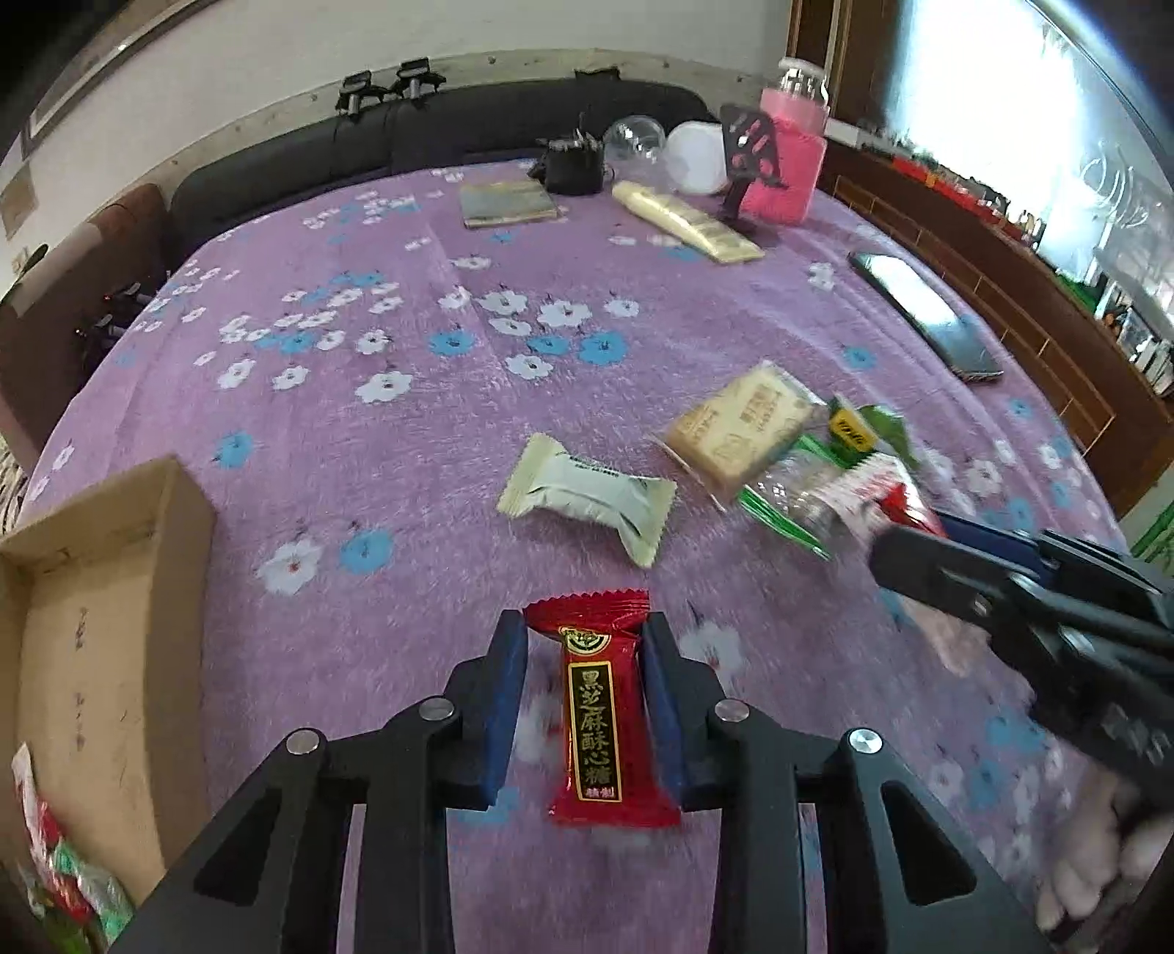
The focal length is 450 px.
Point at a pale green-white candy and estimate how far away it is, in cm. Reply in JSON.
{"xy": [591, 496], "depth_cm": 14.2}
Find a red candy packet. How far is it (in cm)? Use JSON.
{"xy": [599, 705], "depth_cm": 10.2}
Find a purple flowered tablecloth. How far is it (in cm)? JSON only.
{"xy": [412, 412], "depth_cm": 18.4}
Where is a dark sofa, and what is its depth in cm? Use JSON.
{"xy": [441, 147], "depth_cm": 91.5}
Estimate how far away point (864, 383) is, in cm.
21.2
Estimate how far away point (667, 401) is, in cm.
19.3
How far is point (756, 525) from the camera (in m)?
0.159
